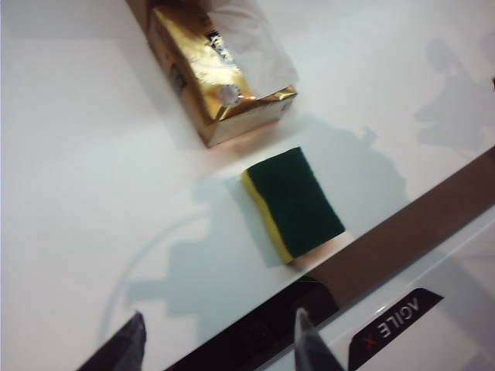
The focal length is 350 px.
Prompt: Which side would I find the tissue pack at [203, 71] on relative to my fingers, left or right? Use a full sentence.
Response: With the gripper as reference, the tissue pack at [203, 71] sits to the left.

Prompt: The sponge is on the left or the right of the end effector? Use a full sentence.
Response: To reach the sponge, the hand has to go right.

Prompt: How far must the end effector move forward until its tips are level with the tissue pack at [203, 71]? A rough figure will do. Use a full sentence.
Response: The axial distance from the jaws to the tissue pack at [203, 71] is 28 centimeters.

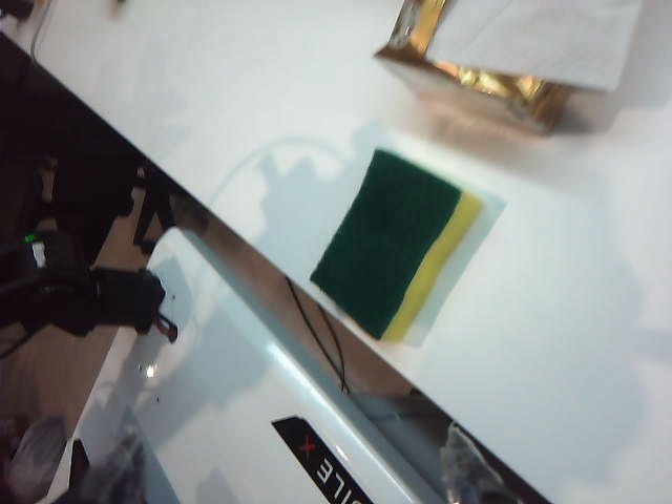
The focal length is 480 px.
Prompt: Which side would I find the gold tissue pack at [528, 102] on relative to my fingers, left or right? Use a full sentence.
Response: With the gripper as reference, the gold tissue pack sits to the right.

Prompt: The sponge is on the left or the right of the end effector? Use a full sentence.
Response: To reach the sponge, the hand has to go right.

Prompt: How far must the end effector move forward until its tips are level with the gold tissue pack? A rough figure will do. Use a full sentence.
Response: The axial distance from the jaws to the gold tissue pack is 17 centimeters.

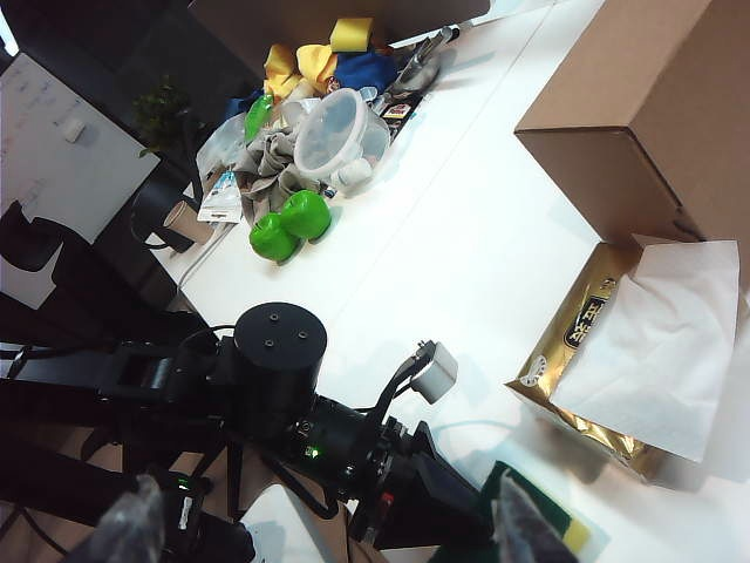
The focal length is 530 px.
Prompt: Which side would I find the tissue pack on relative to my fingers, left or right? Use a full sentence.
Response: With the gripper as reference, the tissue pack sits to the right.

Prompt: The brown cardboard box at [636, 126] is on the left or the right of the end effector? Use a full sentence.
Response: To reach the brown cardboard box at [636, 126], the hand has to go right.

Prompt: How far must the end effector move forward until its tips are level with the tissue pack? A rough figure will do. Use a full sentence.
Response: The axial distance from the jaws to the tissue pack is 22 centimeters.

